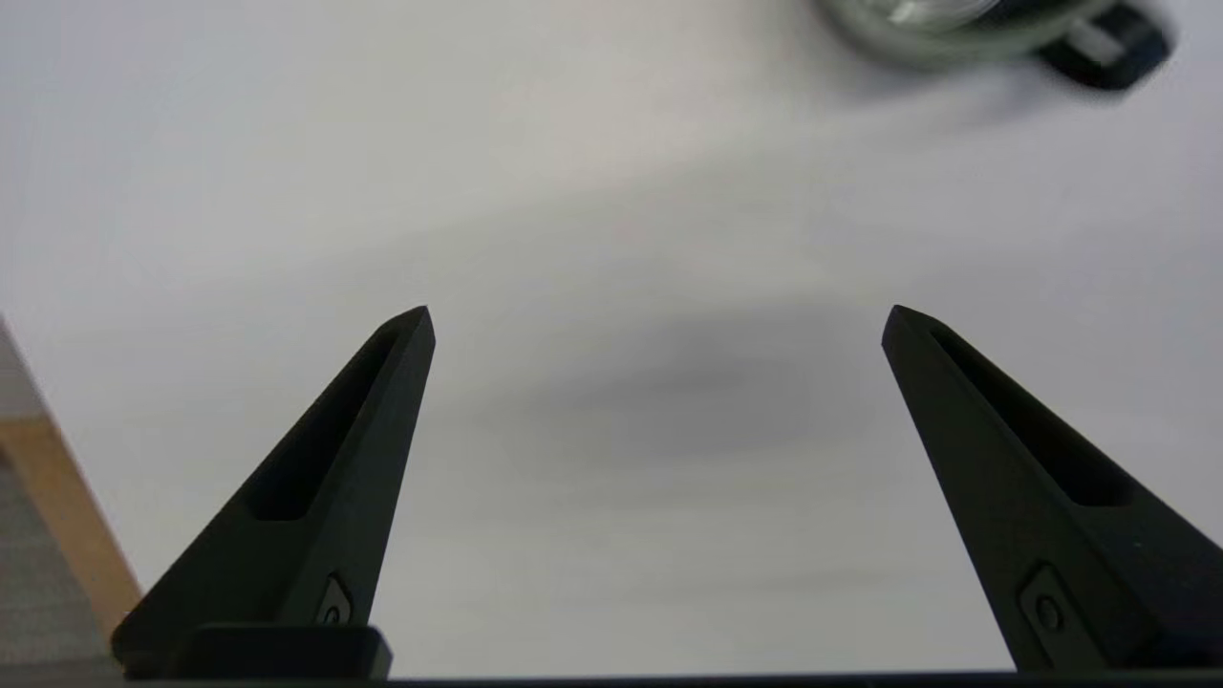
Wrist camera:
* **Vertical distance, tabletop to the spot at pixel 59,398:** 0.0 centimeters
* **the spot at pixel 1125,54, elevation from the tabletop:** 3.5 centimeters
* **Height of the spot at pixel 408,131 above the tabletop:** 0.0 centimeters
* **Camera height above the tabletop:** 21.2 centimeters
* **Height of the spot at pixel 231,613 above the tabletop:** 16.9 centimeters
